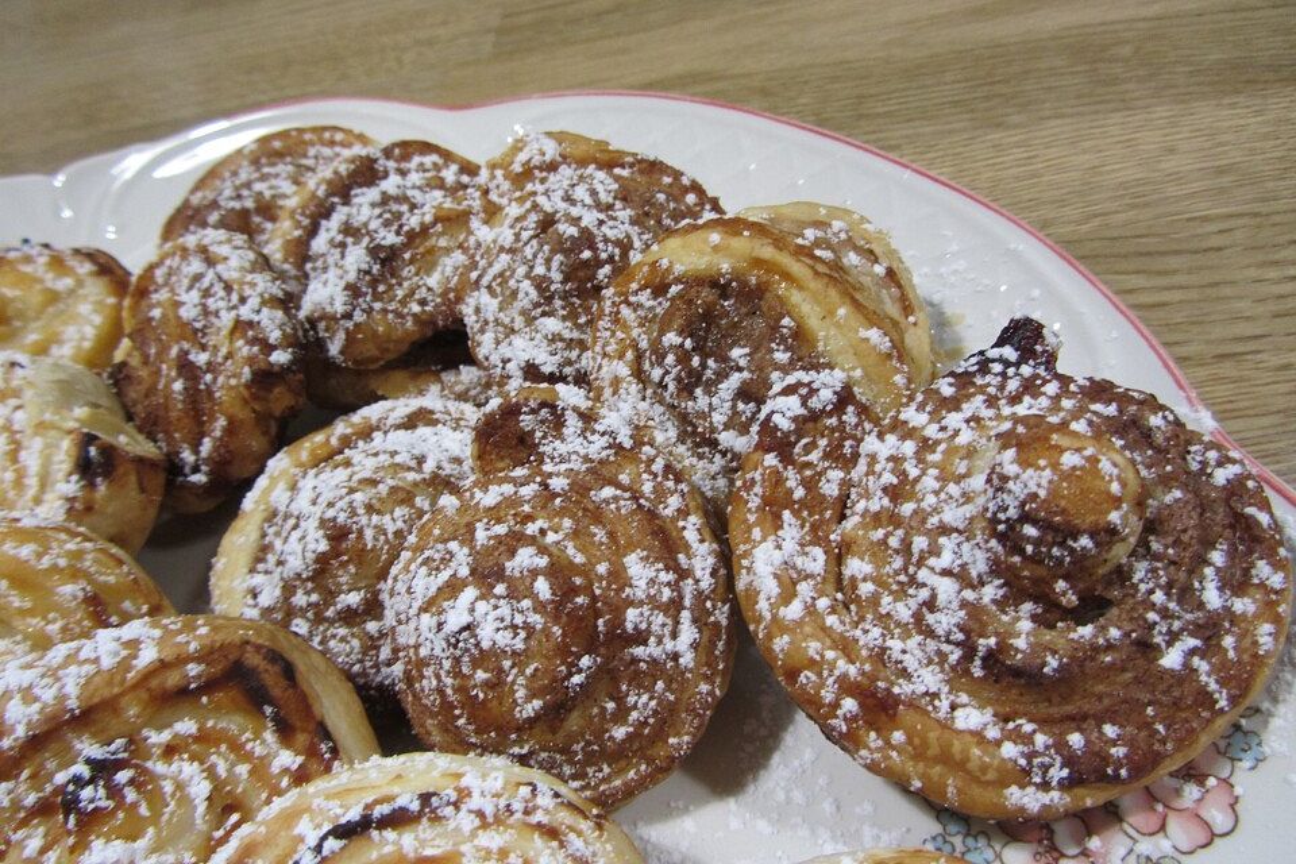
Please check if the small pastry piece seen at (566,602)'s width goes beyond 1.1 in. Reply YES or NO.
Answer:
YES
